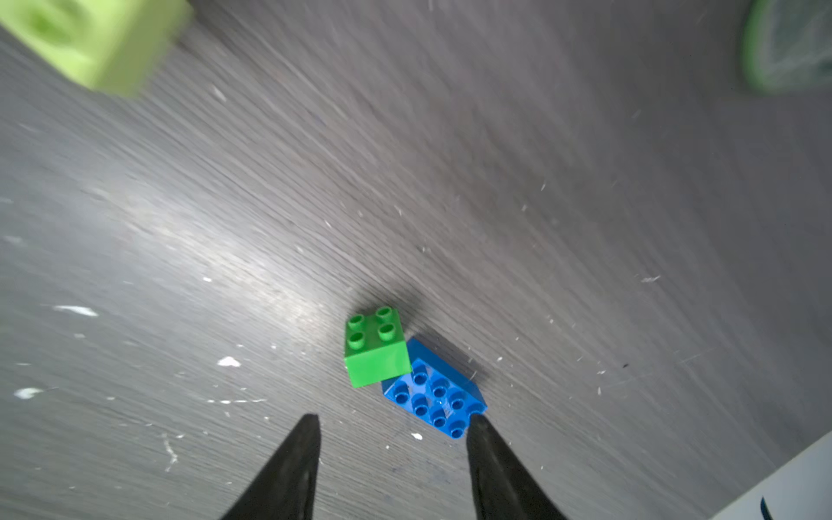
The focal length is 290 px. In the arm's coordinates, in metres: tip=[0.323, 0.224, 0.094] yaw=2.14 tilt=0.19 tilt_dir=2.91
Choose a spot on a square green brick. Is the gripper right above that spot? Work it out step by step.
Square green brick: pixel (376, 346)
Where the gripper would land: (390, 331)
Gap right in the picture ≈ -0.007 m
Gap up in the picture ≈ -0.004 m
Picture right, in the arm's axes = (cos(yaw), sin(yaw)) = (cos(2.14), sin(2.14)) = (-0.539, 0.842)
Picture up, in the arm's axes = (-sin(yaw), cos(yaw)) = (-0.842, -0.539)
Move = gap right × picture right + gap up × picture up = -0.007 × (-0.539, 0.842) + (-0.004) × (-0.842, -0.539) = (0.007, -0.004) m
New position = tip + move = (0.323, 0.224) + (0.007, -0.004) = (0.330, 0.220) m
Distance to move = √(0.007² + (-0.004)²) = 0.008 m
Lined up (within 0.02 m)? 0.008 < 0.02, so yes
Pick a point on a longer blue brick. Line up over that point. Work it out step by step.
Longer blue brick: pixel (434, 395)
Where the gripper would land: (390, 331)
Gap right in the picture ≈ 0.027 m
Gap up in the picture ≈ -0.046 m
Picture right, in the arm's axes = (cos(yaw), sin(yaw)) = (cos(2.14), sin(2.14)) = (-0.539, 0.842)
Picture up, in the arm's axes = (-sin(yaw), cos(yaw)) = (-0.842, -0.539)
Move = gap right × picture right + gap up × picture up = 0.027 × (-0.539, 0.842) + (-0.046) × (-0.842, -0.539) = (0.024, 0.048) m
New position = tip + move = (0.323, 0.224) + (0.024, 0.048) = (0.347, 0.272) m
Distance to move = √(0.024² + 0.048²) = 0.054 m
Lined up already (within 0.02 m)? 0.054 ≥ 0.02, so no
